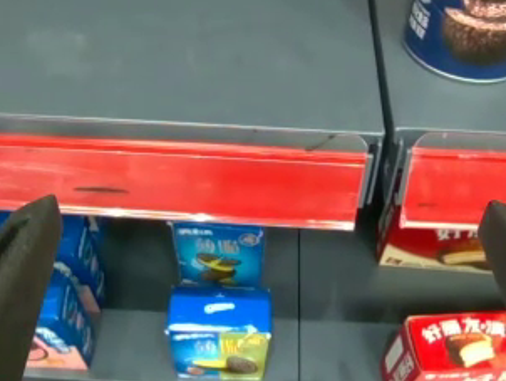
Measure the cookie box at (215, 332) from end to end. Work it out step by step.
Actual size ≈ 9.7 cm
Endpoints: (166, 331), (270, 335)
Size in pixels = √((270 - 166)² + (335 - 331)²) = 104 px
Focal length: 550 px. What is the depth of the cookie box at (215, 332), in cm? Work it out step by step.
Distance from the camera = focal length × actual size / size in pixels = 550 × 9.7 / 104 = 51.3 cm
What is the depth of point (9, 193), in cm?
28.4
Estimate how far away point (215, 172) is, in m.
0.280
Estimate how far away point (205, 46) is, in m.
0.304
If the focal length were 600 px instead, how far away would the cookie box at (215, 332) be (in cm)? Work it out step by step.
Distance from the camera = focal length × actual size / size in pixels = 600 × 9.7 / 104 = 56.0 cm
